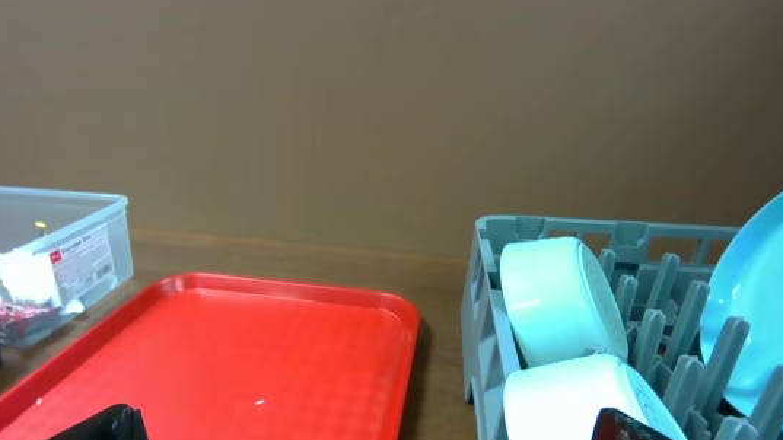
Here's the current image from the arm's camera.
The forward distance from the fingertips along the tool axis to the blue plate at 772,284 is 10 inches.
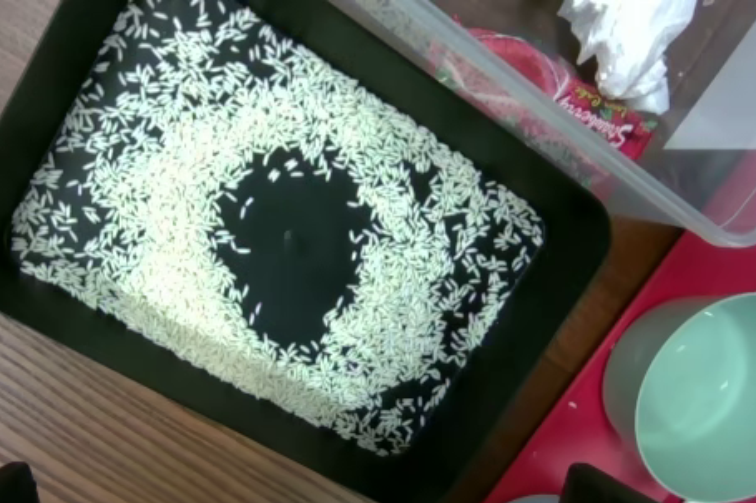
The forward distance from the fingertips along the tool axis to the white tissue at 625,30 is 8 inches.
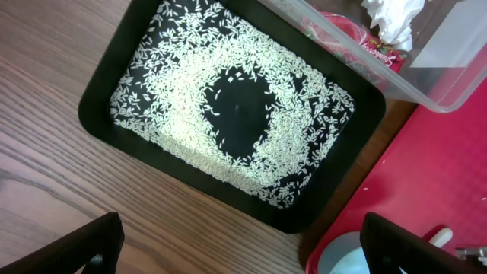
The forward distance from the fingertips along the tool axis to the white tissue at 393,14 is 8 inches.
